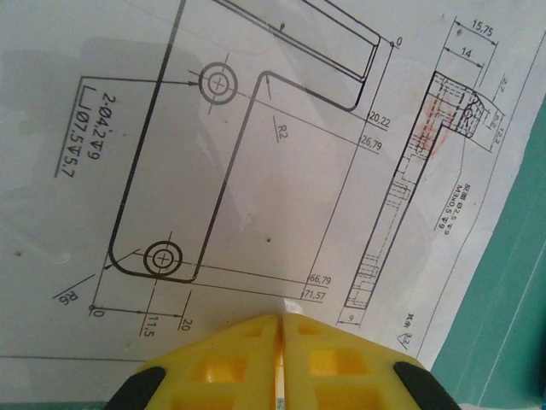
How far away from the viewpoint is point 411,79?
88 millimetres

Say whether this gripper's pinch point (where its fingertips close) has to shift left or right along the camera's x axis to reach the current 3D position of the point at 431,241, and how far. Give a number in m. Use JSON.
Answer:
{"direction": "right", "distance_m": 0.048}

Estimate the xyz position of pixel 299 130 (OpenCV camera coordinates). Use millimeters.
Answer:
(6, -18, 80)

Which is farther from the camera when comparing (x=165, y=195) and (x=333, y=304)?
(x=333, y=304)

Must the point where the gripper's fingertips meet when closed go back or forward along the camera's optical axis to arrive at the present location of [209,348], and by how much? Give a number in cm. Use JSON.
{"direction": "back", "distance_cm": 2.3}

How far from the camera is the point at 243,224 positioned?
80mm

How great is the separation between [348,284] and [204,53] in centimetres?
7.0

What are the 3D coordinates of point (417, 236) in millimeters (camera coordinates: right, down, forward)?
(44, 10, 102)

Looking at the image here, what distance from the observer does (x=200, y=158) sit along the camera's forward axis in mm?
73

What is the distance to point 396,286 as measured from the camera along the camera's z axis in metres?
0.10

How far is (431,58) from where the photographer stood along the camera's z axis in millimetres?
89

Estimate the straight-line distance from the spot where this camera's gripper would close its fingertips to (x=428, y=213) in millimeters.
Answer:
57

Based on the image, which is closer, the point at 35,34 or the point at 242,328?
the point at 35,34

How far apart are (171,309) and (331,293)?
44 millimetres

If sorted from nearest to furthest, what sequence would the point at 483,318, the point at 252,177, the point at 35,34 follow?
the point at 35,34 < the point at 252,177 < the point at 483,318

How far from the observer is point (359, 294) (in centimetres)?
9.9

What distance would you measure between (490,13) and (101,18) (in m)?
0.10

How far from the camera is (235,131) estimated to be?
7.4 centimetres

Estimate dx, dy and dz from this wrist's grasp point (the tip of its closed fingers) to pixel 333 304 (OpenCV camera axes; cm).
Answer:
(1.6, -0.6, 0.3)

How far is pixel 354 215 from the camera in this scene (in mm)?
92

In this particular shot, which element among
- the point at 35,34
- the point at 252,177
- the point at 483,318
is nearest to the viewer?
the point at 35,34

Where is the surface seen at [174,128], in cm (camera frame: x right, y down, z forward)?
(-2.0, -1.6, 6.9)

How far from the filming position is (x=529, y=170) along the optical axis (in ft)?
0.38

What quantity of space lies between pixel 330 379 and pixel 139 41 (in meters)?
0.07

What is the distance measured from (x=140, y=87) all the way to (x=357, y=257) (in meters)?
0.07

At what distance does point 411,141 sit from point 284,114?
1.55 inches
